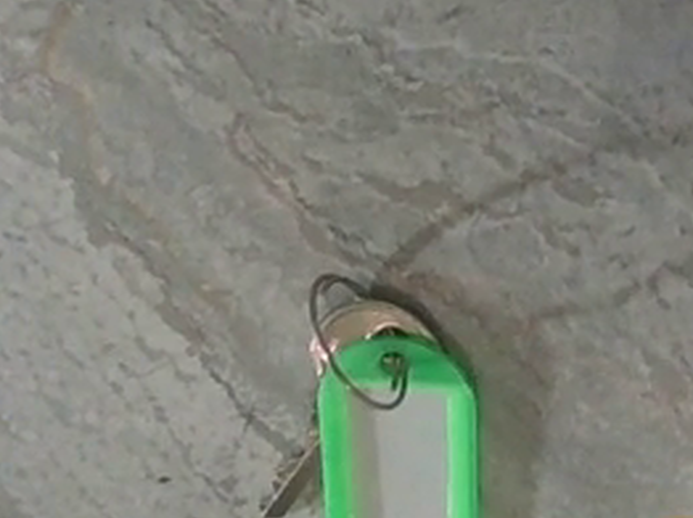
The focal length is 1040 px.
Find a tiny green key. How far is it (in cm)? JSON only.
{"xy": [398, 432], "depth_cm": 14.4}
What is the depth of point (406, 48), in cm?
12.9
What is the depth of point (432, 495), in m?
0.147
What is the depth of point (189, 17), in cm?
13.6
